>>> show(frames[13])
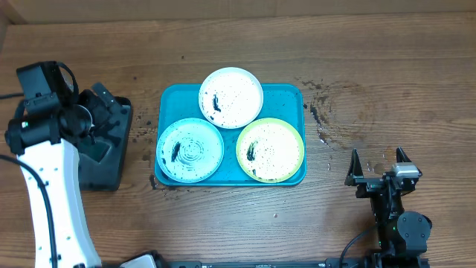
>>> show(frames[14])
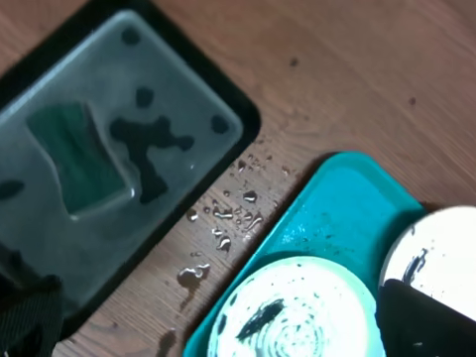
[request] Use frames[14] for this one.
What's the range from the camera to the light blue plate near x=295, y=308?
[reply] 33.6 cm
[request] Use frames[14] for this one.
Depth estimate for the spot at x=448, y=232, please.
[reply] 37.1 cm
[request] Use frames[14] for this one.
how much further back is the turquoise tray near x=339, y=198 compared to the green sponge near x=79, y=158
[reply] 7.1 cm
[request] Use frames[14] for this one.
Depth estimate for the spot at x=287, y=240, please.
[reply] 34.1 cm
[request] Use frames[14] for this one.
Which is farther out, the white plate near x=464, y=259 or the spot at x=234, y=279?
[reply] the white plate near x=464, y=259
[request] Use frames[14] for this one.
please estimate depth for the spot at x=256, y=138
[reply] 34.2 cm
